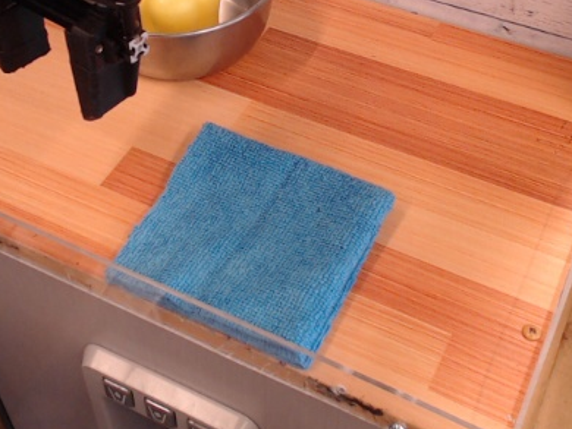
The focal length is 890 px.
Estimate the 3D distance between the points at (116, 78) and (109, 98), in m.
0.009
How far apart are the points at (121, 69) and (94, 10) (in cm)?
3.7
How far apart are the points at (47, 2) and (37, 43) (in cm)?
5.4
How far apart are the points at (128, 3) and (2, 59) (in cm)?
9.6
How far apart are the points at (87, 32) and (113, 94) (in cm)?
4.4
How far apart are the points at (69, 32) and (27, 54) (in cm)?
7.2
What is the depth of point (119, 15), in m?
0.337
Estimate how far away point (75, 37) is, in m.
0.343
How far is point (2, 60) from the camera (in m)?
0.397
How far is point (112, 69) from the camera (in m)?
0.369
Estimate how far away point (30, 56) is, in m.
0.410
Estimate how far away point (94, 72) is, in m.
0.349
